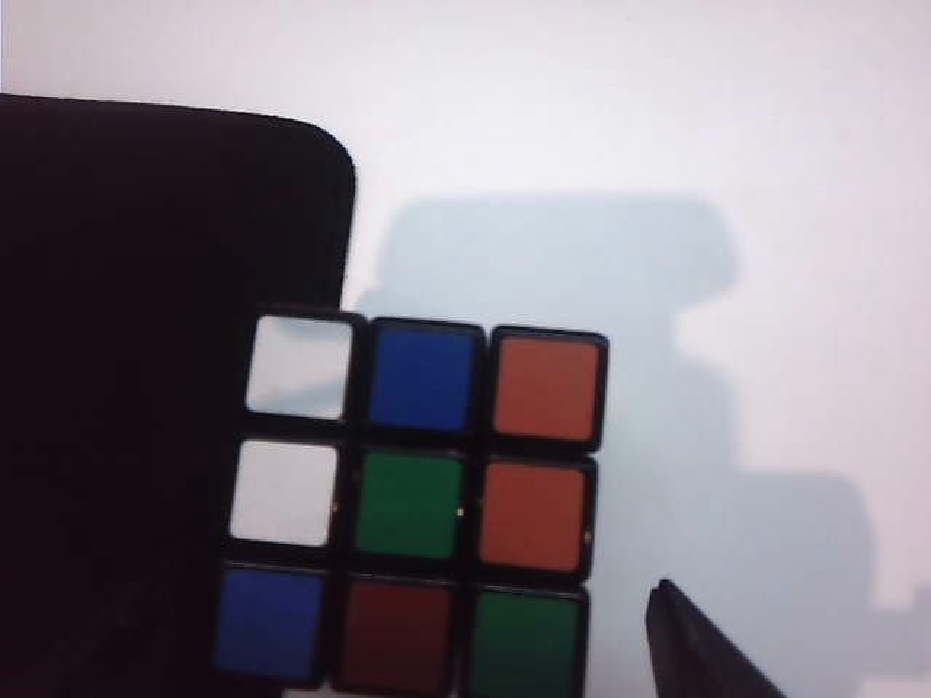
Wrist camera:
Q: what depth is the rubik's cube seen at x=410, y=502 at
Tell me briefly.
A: I'd estimate 10.0 cm.
